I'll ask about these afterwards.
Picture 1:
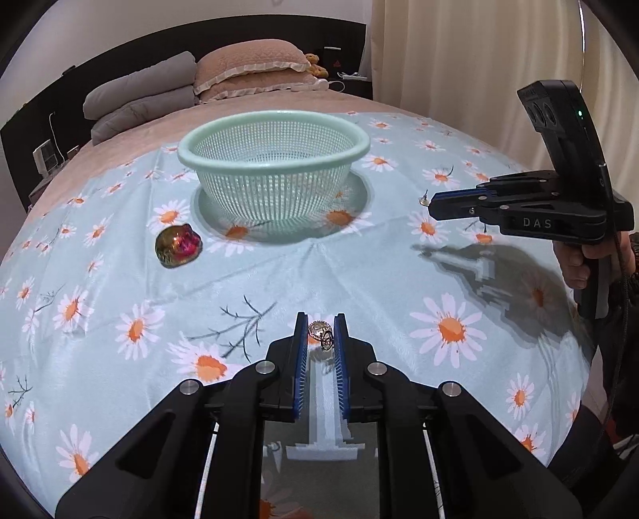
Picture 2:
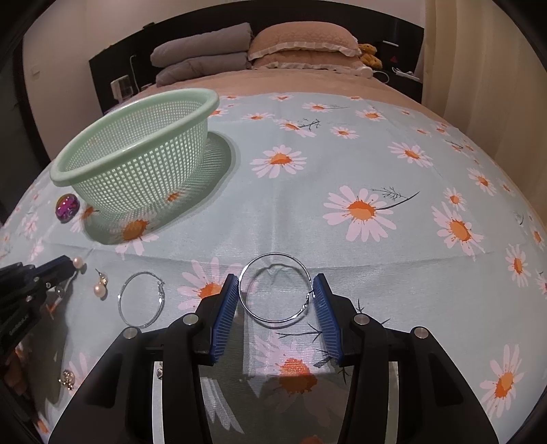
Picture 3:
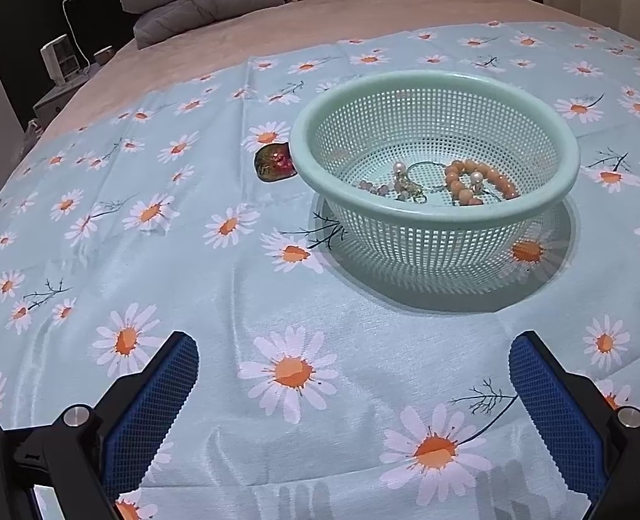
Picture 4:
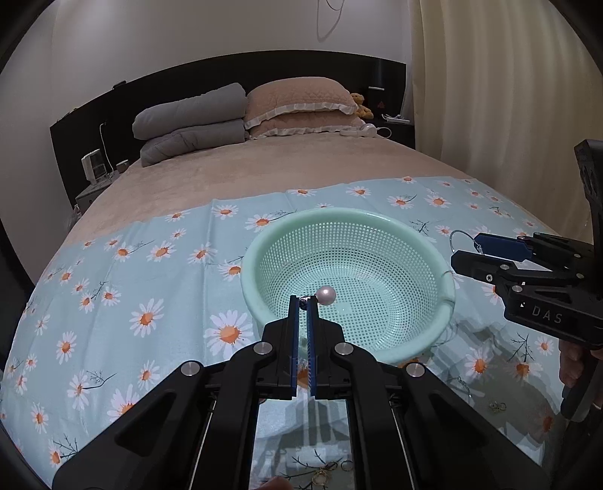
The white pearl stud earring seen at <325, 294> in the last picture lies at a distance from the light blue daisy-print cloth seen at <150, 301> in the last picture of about 27 cm.
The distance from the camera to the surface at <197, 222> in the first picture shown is 24 cm.
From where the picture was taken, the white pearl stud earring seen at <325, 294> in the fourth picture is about 13 cm away.
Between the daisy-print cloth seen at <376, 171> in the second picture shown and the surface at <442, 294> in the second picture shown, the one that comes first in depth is the surface at <442, 294> in the second picture shown.
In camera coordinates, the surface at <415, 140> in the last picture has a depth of 143 cm.
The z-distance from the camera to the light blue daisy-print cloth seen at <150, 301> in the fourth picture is 27 cm.
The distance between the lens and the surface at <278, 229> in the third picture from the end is 16 cm.
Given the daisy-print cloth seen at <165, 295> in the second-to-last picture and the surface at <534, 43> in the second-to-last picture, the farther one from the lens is the surface at <534, 43> in the second-to-last picture.
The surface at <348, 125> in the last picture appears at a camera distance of 119 cm.
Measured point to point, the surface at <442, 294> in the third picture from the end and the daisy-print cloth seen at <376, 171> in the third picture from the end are 14 cm apart.
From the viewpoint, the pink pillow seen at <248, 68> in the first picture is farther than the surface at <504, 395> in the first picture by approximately 84 cm.
